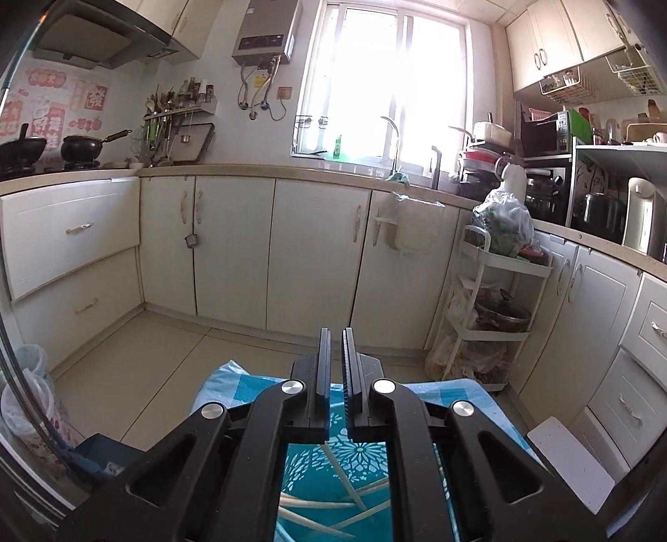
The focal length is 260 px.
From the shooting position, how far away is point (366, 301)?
1.057 m

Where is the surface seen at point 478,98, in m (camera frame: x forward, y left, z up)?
(1.204, -0.952, 1.126)

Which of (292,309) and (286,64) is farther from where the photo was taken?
(286,64)

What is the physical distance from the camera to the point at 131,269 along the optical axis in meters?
1.004

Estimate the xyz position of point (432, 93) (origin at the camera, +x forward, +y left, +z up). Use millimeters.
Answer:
(1303, -653, 1168)

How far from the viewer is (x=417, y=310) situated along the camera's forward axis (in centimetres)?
105.9

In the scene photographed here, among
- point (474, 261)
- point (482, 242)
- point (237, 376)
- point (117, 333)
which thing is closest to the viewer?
point (237, 376)

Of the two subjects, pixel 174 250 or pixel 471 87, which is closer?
pixel 174 250

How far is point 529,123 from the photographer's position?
991mm

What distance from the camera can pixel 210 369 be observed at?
0.910 m

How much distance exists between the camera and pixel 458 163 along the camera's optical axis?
1.368 meters

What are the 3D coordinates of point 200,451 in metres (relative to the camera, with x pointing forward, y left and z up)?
(0.048, 0.035, -0.047)

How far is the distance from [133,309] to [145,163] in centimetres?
93.4

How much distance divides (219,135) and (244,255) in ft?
2.989

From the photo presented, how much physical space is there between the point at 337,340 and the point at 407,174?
1.040 meters

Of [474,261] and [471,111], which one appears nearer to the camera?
[474,261]

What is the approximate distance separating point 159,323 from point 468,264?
145.9 cm

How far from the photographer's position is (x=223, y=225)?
3.248ft

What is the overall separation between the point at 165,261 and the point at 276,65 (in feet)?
4.164

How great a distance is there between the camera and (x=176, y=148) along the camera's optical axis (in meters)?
1.232

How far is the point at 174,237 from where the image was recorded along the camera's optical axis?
1008 mm

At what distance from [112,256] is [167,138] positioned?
84.3cm

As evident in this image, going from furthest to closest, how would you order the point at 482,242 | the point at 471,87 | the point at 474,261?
the point at 471,87 → the point at 474,261 → the point at 482,242
